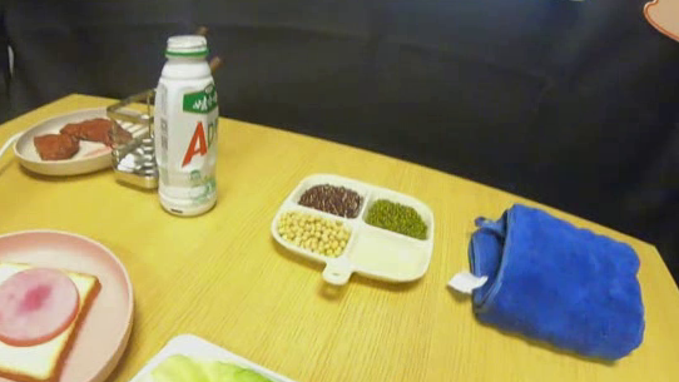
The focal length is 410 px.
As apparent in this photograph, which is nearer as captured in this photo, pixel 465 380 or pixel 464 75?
pixel 465 380

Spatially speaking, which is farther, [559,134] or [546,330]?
[559,134]

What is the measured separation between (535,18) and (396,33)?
0.710 ft

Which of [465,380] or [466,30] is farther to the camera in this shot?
[466,30]

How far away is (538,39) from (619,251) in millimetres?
368

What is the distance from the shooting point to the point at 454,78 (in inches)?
24.01

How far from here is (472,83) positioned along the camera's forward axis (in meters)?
0.604

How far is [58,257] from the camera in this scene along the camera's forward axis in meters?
0.260

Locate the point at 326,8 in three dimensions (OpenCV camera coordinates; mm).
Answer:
(-11, -337, 597)

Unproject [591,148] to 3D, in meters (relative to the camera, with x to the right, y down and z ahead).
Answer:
(0.418, -0.096, 0.587)

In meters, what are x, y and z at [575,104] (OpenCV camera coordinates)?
(0.370, -0.167, 0.556)

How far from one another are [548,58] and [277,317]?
1.813 ft

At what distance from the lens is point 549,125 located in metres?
0.596

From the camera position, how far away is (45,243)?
0.849ft

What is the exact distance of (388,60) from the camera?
62.4 cm

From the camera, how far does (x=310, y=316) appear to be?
271 mm

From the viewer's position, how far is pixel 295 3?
60.5 cm

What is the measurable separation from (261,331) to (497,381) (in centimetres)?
17.3

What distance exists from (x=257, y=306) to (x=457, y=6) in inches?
21.03

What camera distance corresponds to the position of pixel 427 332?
0.273 meters

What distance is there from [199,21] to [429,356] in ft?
2.350
